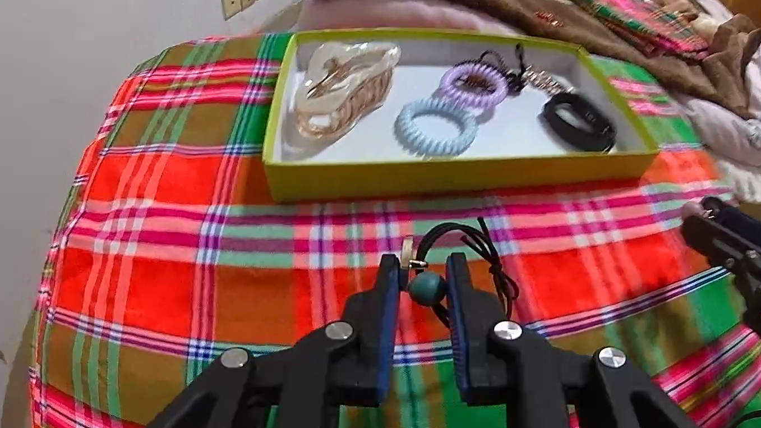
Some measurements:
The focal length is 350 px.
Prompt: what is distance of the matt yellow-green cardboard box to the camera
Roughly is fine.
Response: approximately 20 cm

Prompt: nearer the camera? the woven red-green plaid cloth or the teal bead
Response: the teal bead

